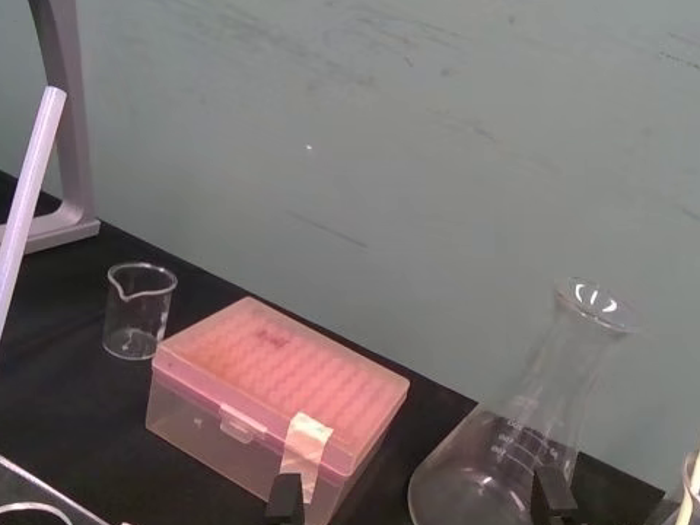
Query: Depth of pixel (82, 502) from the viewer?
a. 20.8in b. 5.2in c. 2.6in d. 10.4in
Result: d.
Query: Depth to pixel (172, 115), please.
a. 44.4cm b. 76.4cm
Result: b.
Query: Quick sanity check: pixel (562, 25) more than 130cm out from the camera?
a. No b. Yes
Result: a.
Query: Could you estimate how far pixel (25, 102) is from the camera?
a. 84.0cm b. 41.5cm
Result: a.
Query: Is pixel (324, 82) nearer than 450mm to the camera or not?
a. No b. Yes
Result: a.
